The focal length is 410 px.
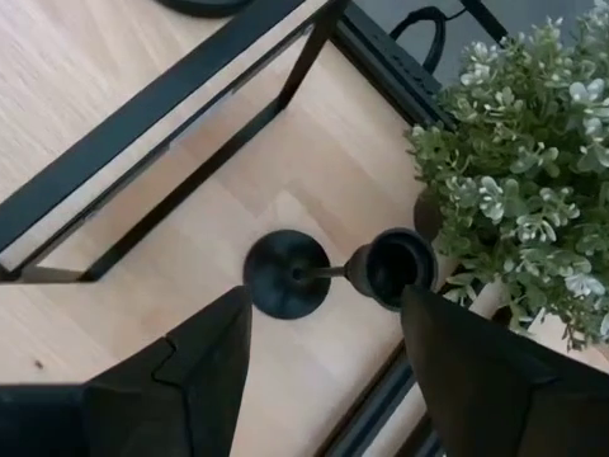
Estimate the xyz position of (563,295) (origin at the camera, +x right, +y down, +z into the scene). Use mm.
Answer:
(121, 31, 196)

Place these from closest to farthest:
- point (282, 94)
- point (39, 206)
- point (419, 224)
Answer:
1. point (39, 206)
2. point (282, 94)
3. point (419, 224)

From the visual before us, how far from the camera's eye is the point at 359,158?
0.346 meters

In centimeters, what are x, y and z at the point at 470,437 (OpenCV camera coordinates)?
(3.0, 3.8, 7.5)

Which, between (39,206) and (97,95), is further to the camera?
(97,95)

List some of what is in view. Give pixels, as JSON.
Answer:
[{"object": "candle stick holder", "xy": [324, 273]}]

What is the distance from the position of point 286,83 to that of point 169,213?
0.130 m

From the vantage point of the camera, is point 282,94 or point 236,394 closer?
point 236,394

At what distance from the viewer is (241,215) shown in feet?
1.022

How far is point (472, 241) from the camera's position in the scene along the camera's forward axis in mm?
226

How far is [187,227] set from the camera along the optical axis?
299 mm

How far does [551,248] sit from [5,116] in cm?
34.3

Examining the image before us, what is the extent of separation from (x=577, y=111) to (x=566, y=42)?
0.148 feet

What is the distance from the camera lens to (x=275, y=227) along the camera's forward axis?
318mm

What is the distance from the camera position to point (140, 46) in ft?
1.004

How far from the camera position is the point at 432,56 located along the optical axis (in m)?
1.181

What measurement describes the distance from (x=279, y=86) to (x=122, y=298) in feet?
0.668

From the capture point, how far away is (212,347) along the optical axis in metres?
0.070
